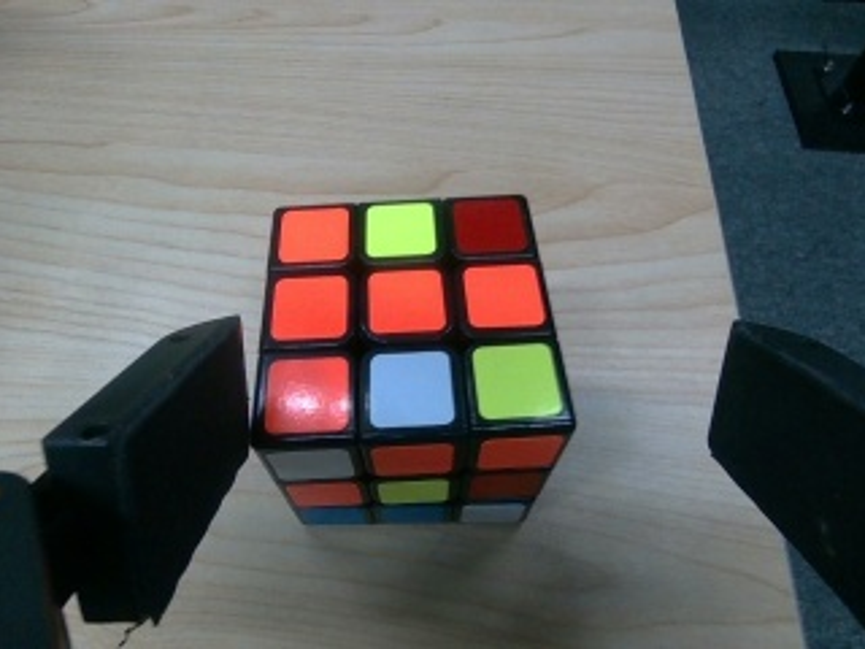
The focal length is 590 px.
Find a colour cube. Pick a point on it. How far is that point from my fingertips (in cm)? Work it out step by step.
Where the fingertips would meet: at (467, 358), depth ~ 11.2 cm
Colour cube: at (414, 423), depth ~ 10.0 cm
Ahead = object depth - fingertip depth = 10.0 - 11.2 = -1.2 cm
Right of the fingertips ~ -1.0 cm
Down from the fingertips ~ 1.0 cm
Total distance = sqrt(ahead**2 + right**2 + down**2) = sqrt((-1.2)**2 + (-1.0)**2 + 1.0**2) = 1.9 cm
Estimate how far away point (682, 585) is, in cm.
13.8
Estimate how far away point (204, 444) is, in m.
0.077
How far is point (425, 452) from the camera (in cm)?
10.5
